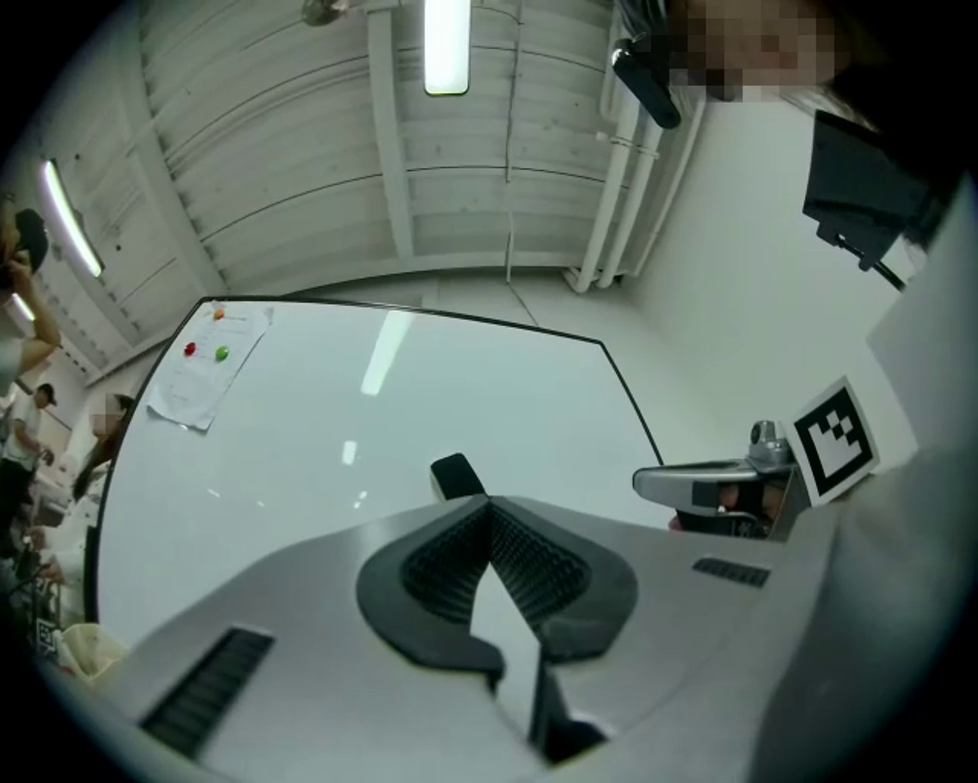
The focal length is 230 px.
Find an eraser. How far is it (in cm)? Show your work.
Location: (454, 477)
Edges: (439, 488), (473, 470)
Apparent span = sqrt((473 - 439)**2 + (488 - 470)**2) = 38 px
Actual span ~ 5.3 cm
Depth = focal length * actual span / apparent span = 230 * 5.3 / 38 = 32.1 cm
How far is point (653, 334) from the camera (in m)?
1.368
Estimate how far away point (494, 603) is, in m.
0.251
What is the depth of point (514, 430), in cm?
43.7
